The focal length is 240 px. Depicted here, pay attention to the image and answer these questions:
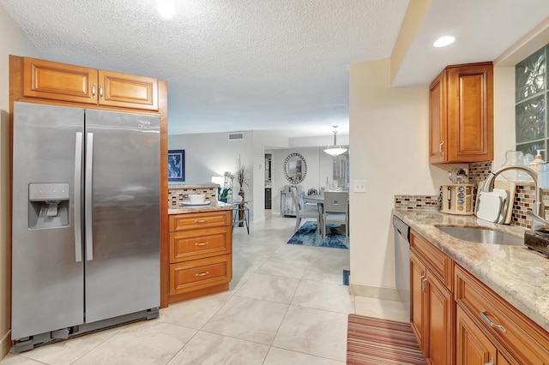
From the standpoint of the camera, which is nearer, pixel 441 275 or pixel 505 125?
pixel 441 275

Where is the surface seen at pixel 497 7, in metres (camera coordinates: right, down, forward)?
(1.15, -0.90, 1.22)

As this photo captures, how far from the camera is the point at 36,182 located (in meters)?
1.63

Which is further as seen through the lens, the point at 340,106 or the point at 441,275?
the point at 340,106

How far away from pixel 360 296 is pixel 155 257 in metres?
1.98

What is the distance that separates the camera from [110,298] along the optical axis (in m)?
1.85

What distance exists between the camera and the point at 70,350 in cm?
166

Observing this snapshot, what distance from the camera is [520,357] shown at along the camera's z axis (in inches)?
25.5

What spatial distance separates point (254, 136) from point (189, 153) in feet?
6.27

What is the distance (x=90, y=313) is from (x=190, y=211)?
1043 mm

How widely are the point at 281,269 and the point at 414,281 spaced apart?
1742mm

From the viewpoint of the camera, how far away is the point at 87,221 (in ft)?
5.75

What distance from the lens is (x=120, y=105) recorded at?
201 centimetres

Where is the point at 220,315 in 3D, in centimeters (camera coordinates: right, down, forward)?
(-47, 117, 207)

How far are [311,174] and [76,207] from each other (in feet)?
21.0

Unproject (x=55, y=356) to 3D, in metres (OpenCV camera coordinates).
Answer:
(-1.48, 1.18, 1.60)

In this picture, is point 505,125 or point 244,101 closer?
point 505,125

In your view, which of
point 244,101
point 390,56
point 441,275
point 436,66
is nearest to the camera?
point 441,275

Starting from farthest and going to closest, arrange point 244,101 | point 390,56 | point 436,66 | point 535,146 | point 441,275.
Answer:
1. point 244,101
2. point 390,56
3. point 436,66
4. point 535,146
5. point 441,275

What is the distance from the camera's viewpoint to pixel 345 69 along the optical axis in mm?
2559

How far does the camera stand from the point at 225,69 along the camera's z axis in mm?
2586

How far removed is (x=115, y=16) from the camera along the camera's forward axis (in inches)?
68.1

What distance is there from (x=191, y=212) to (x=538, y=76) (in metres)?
2.80
